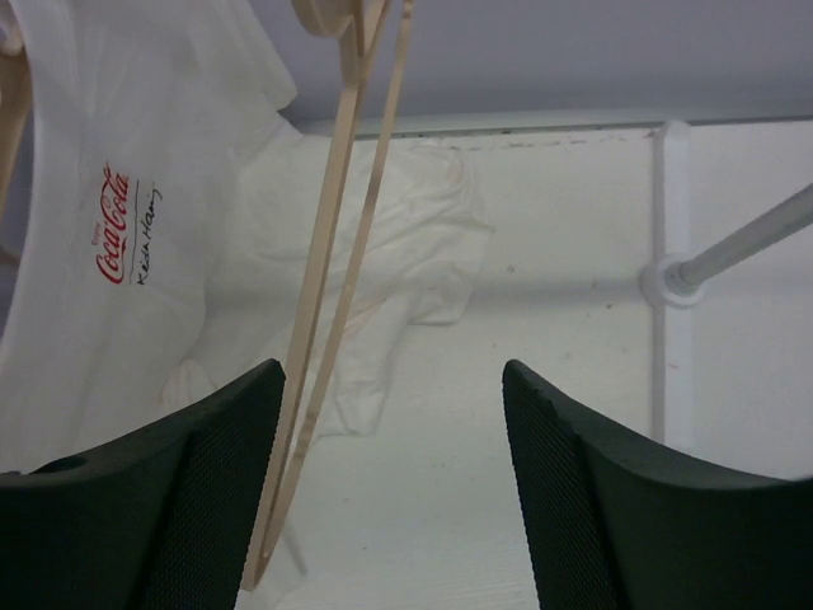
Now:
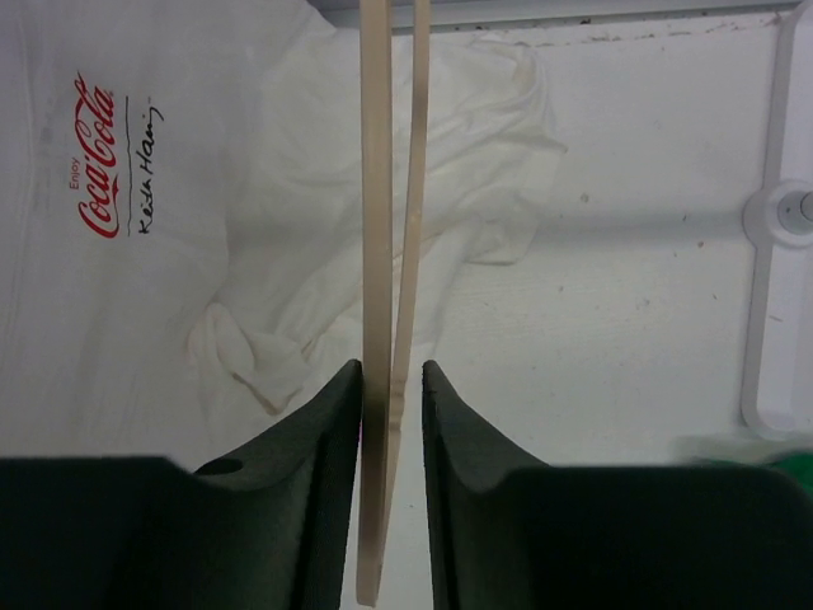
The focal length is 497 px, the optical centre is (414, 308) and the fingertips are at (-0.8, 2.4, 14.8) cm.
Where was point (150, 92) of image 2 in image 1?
[154, 178]
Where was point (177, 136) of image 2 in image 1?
[171, 212]
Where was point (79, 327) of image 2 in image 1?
[86, 351]
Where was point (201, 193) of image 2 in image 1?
[186, 258]
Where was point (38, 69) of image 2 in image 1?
[83, 158]
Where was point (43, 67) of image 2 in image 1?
[86, 158]
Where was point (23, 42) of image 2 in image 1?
[77, 142]
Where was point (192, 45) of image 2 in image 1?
[187, 145]
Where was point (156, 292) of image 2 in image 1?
[145, 334]
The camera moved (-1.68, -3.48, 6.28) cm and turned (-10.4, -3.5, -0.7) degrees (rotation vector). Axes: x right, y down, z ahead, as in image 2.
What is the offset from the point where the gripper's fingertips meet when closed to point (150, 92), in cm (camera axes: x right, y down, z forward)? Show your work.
Match in image 1: (154, 178)
Lens distortion: small
With the camera's turn undone = (154, 178) rotated by (10.4, 3.5, 0.7) degrees = (178, 78)
Parallax in x = 178 - 150 = 28 px
Pixels from centre = 178 - 414 = -236 px
Depth = (focal length * move right - pixels from centre * move ahead) / parallax = (497 * (-1.68) - (-236) * 6.28) / 28 = (-834.96 - (-1482.08)) / 28 = 647.12 / 28 = 23.1 cm
Right of the camera ≈ -12.5 cm
Down from the camera ≈ -10.2 cm
Offset = (right, down, depth) - fingertips = (-12.5, -10.2, 23.1) - (-0.8, 2.4, 14.8) = (-11.7, -12.6, 8.3) cm
Is that point where the fingertips would close? no
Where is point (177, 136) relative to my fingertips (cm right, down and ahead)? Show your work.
Match in image 1: (171, 212)
Lens distortion: small
With the camera's turn undone = (171, 212) rotated by (10.4, 3.5, 0.7) degrees = (198, 115)
Parallax in x = 198 - 177 = 21 px
Pixels from centre = 198 - 414 = -216 px
Depth = (focal length * move right - pixels from centre * move ahead) / parallax = (497 * (-1.68) - (-216) * 6.28) / 21 = (-834.96 - (-1356.48)) / 21 = 521.52 / 21 = 24.8 cm
Right of the camera ≈ -12.0 cm
Down from the camera ≈ -8.7 cm
Offset = (right, down, depth) - fingertips = (-12.0, -8.7, 24.8) - (-0.8, 2.4, 14.8) = (-11.2, -11.1, 10.0) cm
Is that point where the fingertips would close? no
